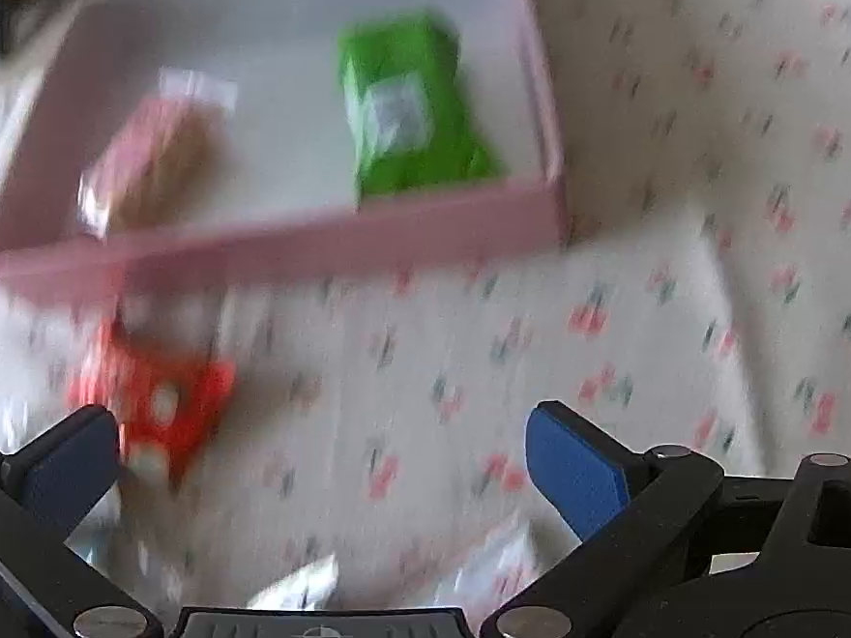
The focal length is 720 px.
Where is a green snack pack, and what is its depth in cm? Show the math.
Position in the image: (410, 125)
Edges: (347, 114), (461, 95)
Size in the image = √((461 - 347)² + (114 - 95)²) = 116 px
Real size ≈ 4.4 cm
Distance from the camera = focal length × real size / size in the image = 720 × 4.4 / 116 = 27.3 cm
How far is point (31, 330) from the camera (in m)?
0.335
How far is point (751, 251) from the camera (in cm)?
23.1
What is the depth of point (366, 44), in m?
0.294
